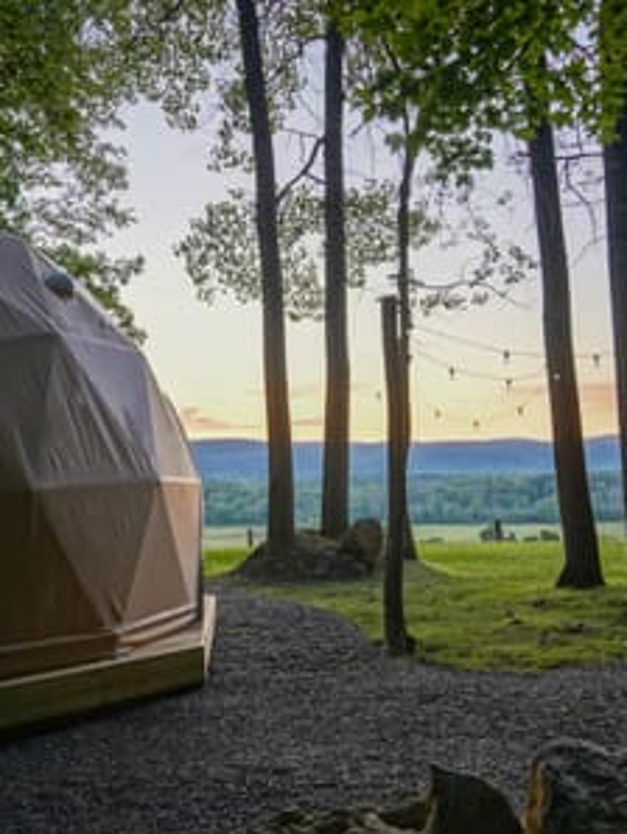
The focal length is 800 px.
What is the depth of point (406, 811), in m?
3.455
